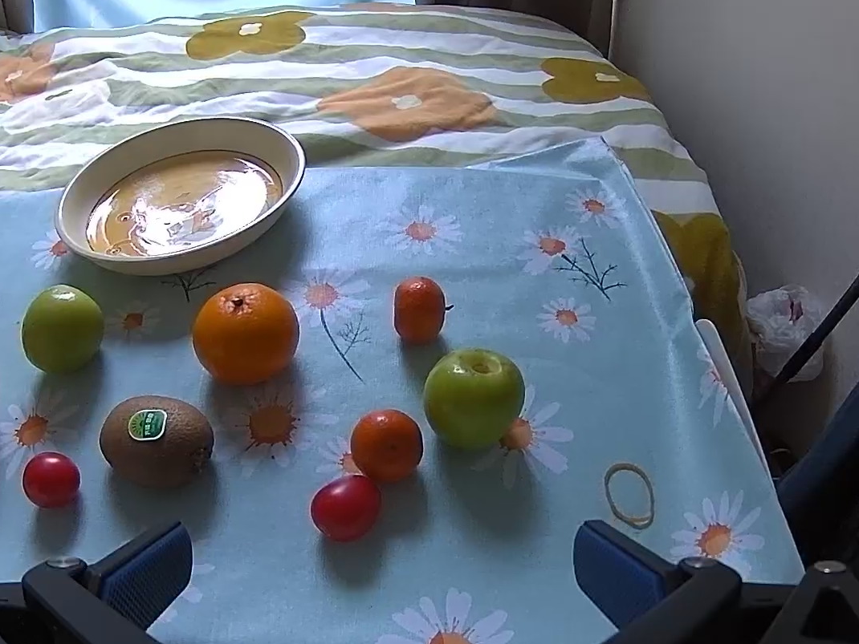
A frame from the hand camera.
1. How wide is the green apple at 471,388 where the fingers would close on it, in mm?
About 50 millimeters across.
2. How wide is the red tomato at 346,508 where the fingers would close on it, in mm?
About 34 millimeters across.
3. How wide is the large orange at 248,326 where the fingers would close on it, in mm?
About 60 millimeters across.
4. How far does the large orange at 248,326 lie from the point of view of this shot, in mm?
316 millimeters from the camera.
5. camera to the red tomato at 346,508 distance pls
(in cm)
I'd say 27.7 centimeters.
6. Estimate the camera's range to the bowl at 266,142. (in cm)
Estimated at 46.9 centimeters.
